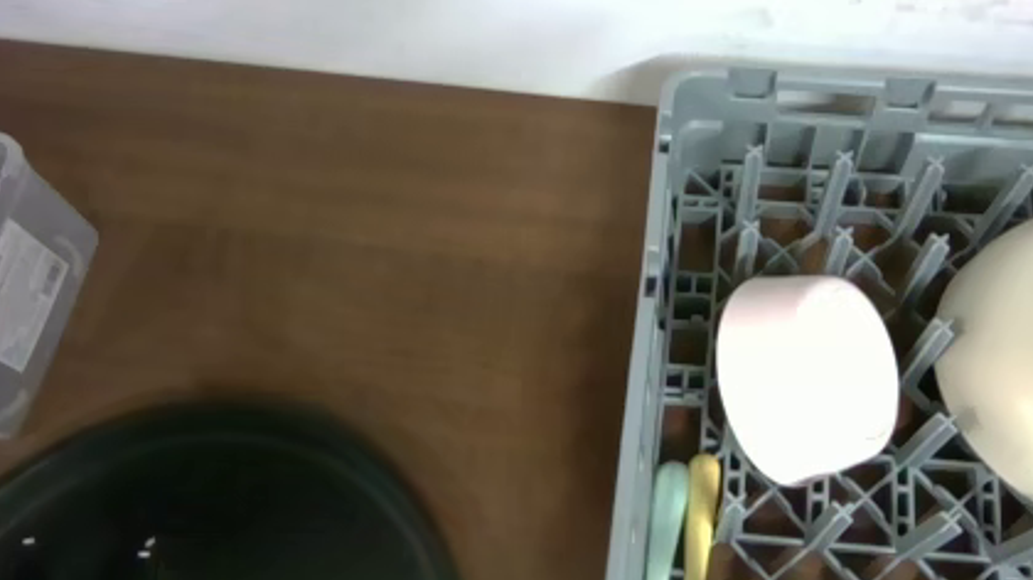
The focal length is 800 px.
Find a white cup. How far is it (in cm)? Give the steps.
Location: (805, 357)
Opposite edges: (777, 280), (837, 470)
Span in pixels = √((837 − 777)² + (470 − 280)²) = 199 px
Real span ≈ 10.5 cm
Depth = focal length × real span / span in pixels = 800 × 10.5 / 199 = 42.2 cm
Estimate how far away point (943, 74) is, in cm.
49.2
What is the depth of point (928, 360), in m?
0.460
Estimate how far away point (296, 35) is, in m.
0.613
